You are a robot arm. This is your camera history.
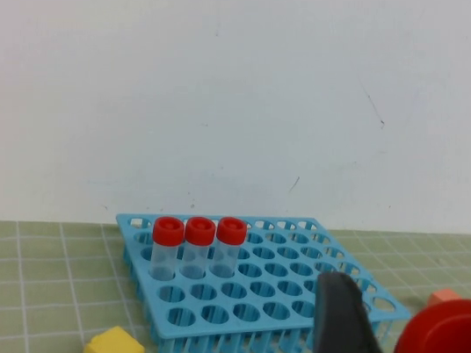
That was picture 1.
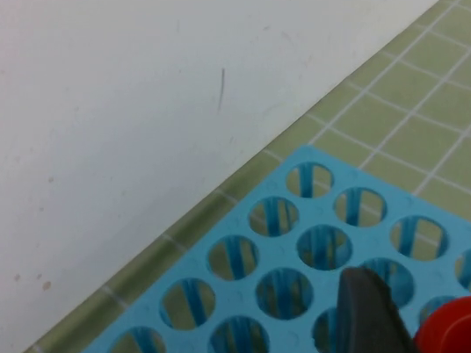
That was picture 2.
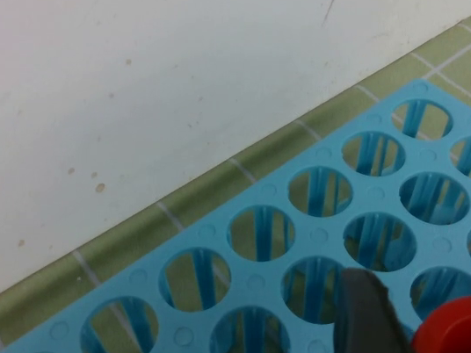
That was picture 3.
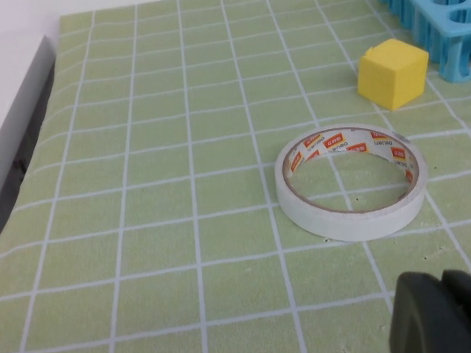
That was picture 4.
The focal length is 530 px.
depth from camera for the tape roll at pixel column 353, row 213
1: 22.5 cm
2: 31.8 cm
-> 2: 31.8 cm
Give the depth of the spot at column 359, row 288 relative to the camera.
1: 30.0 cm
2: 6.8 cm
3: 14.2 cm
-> 1: 30.0 cm
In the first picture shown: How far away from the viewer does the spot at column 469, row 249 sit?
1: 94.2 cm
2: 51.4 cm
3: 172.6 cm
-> 1: 94.2 cm
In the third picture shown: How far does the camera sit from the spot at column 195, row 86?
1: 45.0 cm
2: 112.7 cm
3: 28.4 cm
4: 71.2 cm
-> 3: 28.4 cm
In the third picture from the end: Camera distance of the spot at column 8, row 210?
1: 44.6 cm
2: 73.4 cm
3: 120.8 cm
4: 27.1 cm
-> 4: 27.1 cm
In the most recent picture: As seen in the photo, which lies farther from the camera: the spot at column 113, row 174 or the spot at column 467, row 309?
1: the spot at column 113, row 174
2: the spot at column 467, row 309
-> 1: the spot at column 113, row 174
